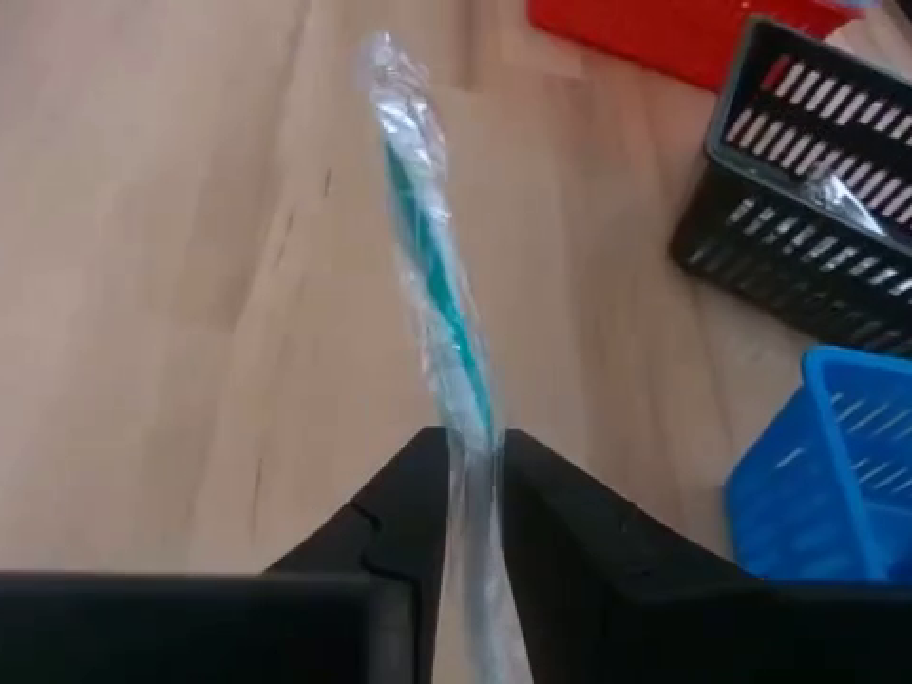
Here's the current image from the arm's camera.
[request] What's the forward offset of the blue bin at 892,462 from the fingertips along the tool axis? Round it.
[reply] Along the gripper's pointing direction, the blue bin at 892,462 lies ahead of the fingertips by 6 cm.
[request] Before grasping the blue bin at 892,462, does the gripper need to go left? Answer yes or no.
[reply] No.
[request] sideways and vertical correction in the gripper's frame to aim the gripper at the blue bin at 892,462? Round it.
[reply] The in-plane displacement from the gripper axis to the blue bin at 892,462 amounts to 13 cm right and 4 cm down.
